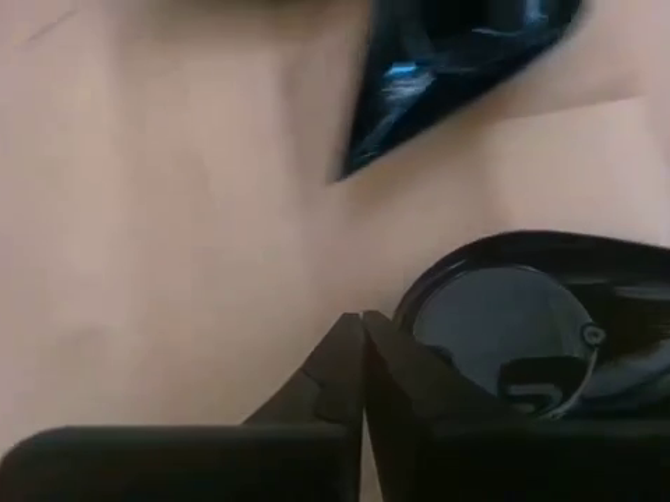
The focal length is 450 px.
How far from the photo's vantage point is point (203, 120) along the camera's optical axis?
0.391 feet

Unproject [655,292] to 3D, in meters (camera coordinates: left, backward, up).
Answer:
(-0.065, -0.093, -0.008)

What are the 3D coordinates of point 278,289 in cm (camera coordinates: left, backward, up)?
(1.4, -11.1, -0.9)

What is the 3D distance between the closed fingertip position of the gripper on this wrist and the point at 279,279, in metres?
0.02

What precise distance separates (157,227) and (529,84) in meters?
0.10

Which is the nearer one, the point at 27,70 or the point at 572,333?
the point at 572,333

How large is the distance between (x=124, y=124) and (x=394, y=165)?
0.07m

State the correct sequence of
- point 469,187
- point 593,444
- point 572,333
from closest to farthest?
point 593,444
point 572,333
point 469,187

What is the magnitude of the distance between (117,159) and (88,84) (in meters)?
0.02

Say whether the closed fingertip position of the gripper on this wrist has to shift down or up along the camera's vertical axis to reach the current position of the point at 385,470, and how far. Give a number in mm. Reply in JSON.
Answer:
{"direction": "down", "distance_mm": 22}

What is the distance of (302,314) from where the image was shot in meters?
0.11

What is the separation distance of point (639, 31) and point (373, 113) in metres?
0.08

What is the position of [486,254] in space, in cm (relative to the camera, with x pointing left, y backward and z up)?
(-3.3, -10.0, -0.1)

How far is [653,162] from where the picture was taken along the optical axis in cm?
11.5

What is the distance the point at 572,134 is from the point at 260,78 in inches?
3.24

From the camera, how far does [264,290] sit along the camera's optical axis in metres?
0.11

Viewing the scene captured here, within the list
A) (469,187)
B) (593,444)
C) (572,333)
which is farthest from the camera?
(469,187)

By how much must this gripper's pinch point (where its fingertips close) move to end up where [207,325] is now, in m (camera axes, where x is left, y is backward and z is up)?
(0.039, -0.001, 0.001)

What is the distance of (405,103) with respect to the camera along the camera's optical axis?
9.8cm

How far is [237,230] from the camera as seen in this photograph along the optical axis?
114 mm

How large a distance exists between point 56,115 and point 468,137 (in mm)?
110

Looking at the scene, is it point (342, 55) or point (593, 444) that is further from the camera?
point (342, 55)

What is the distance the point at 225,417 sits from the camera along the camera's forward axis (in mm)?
107

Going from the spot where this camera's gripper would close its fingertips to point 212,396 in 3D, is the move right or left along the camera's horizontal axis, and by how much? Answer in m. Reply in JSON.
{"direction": "left", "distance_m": 0.037}

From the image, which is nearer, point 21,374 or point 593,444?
point 593,444

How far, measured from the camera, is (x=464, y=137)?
0.12 m

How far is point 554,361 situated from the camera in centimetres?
9.4
